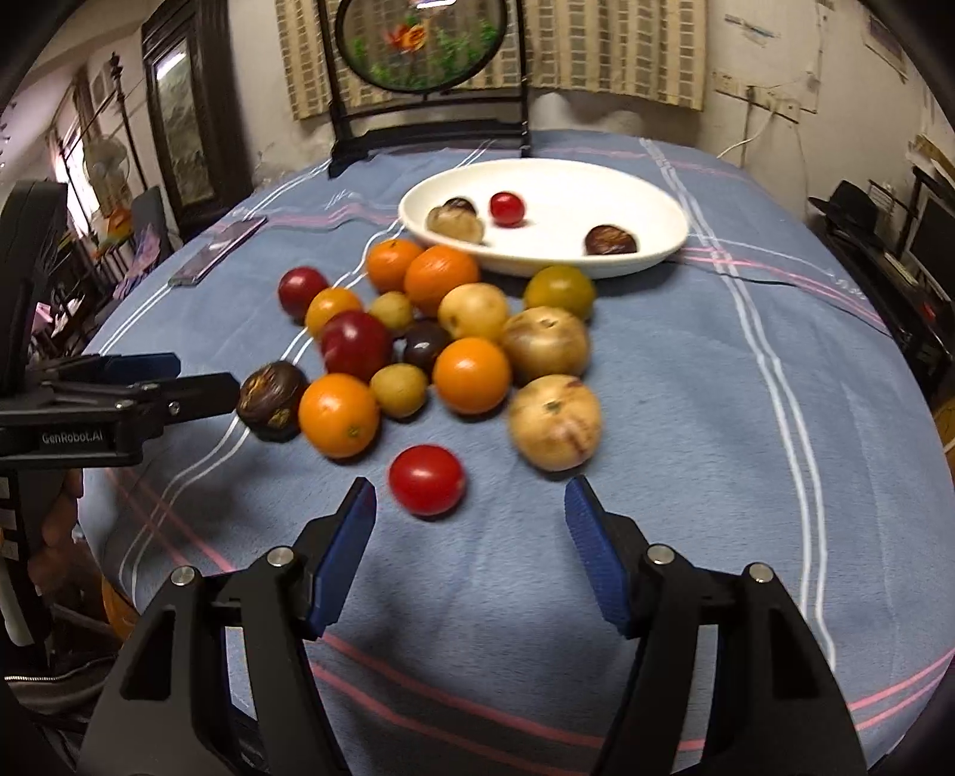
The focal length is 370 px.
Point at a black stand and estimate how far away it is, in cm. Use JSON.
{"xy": [427, 78], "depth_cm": 45.0}
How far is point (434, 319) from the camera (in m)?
0.224
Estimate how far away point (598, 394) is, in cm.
17.6
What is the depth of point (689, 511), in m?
0.130
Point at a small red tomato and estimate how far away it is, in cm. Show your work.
Location: (427, 479)
Edge pixels: (406, 449), (448, 512)
Size in pixels = √((448 − 406)² + (512 − 449)²) = 76 px
Actual size ≈ 2.9 cm
Depth = focal length × actual size / size in pixels = 370 × 2.9 / 76 = 14.1 cm
